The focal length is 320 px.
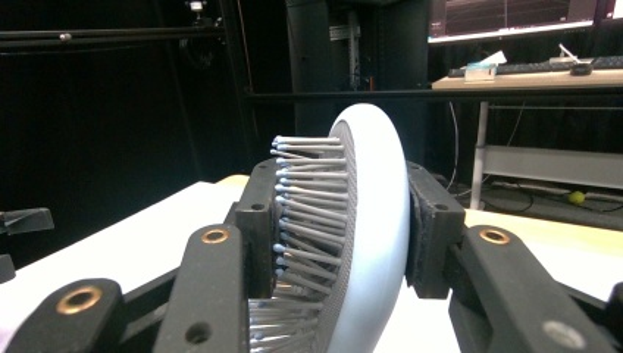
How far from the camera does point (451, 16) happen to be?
4.518ft

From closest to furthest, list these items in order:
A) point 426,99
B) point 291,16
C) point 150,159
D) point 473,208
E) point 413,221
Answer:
point 413,221 < point 426,99 < point 150,159 < point 291,16 < point 473,208

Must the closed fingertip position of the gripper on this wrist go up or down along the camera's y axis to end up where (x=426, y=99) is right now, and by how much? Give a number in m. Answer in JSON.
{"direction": "up", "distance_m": 0.263}

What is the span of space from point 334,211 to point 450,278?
34mm

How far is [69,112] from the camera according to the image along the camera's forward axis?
107.3cm

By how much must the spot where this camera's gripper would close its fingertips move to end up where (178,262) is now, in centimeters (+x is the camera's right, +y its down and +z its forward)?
(-18.7, 11.0, 31.8)

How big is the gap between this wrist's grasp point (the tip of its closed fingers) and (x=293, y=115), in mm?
1413

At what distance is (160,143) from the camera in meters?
1.363

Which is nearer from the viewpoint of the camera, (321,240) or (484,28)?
(321,240)

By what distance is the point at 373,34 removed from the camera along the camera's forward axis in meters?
1.904

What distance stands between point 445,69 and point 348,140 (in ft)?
6.380

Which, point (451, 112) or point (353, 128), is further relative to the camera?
point (451, 112)

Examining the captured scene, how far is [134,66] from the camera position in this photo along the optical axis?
1230 mm

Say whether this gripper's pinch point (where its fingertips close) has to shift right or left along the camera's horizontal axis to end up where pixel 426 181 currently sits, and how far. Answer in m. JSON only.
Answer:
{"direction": "right", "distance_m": 0.025}

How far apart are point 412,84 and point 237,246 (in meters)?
1.659

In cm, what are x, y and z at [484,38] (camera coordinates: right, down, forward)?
(74.2, -58.6, 135.6)

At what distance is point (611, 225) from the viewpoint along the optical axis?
1.506 meters

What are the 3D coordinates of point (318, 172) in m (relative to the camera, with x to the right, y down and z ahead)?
(0.002, -0.001, 0.097)

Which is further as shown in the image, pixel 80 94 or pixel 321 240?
pixel 80 94

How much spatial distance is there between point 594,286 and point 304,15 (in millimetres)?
1503

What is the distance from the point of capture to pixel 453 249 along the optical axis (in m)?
0.075

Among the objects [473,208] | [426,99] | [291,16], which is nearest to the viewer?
[426,99]

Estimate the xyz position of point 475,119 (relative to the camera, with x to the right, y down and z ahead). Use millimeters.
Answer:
(788, -269, 1523)

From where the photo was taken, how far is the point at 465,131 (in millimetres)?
1564

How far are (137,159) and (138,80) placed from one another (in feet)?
1.032

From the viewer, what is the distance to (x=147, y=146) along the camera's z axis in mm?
1317

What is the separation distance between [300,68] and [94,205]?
1.028 m
